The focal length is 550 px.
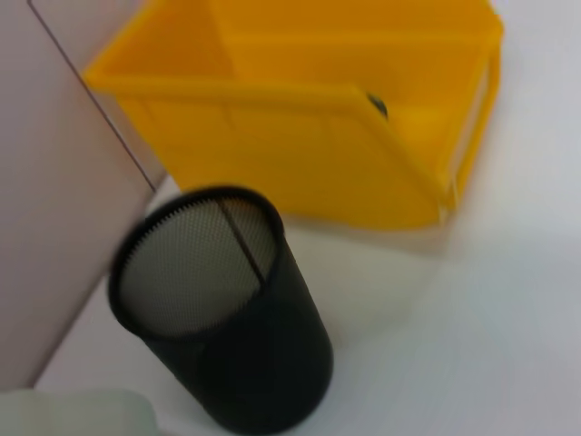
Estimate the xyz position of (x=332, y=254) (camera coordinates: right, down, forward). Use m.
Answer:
(0.031, 0.022, 0.352)

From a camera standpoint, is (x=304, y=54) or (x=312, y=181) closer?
(x=312, y=181)

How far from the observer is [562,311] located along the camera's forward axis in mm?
287

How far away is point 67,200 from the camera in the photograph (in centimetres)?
36.8

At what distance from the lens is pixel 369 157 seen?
29.0cm

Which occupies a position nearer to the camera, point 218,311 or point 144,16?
point 218,311

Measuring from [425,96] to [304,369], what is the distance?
0.222 meters

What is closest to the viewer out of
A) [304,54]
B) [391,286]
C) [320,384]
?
[320,384]

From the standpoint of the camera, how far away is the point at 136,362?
0.342 metres

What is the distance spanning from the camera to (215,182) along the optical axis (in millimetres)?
383

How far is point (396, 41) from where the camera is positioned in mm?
375

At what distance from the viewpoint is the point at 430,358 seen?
0.952 feet

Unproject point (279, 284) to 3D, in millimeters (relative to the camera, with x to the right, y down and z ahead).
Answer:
(-2, 27, 227)

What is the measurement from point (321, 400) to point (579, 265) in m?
0.156

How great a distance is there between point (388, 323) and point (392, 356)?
0.78 inches

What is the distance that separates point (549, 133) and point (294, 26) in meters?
0.190

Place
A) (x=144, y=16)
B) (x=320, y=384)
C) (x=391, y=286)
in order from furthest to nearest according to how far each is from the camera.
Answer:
(x=144, y=16) → (x=391, y=286) → (x=320, y=384)

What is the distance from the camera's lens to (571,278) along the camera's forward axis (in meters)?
0.296

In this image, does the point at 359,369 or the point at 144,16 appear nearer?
the point at 359,369

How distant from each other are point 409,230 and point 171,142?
164 mm

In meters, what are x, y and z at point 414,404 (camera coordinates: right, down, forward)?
(0.065, 0.092, 0.277)

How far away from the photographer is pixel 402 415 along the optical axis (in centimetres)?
27.6

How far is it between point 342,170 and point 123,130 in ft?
0.603
